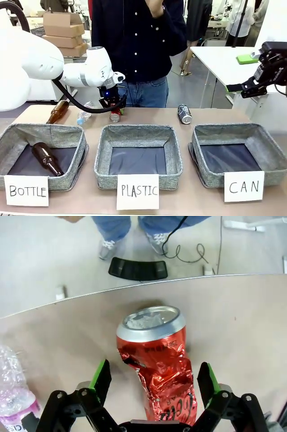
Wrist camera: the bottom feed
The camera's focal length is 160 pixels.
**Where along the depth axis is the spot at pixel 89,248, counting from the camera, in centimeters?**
I'd estimate 78.4 cm.

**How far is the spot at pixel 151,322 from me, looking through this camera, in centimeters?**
Looks like 11.8 cm.

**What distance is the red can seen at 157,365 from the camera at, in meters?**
I'd estimate 0.110 m.

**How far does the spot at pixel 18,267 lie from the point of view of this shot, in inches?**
Its depth is about 28.9 in.

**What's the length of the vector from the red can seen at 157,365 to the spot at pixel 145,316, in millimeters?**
I'd say 37 mm.

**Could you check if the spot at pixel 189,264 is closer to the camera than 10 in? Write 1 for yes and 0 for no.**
0

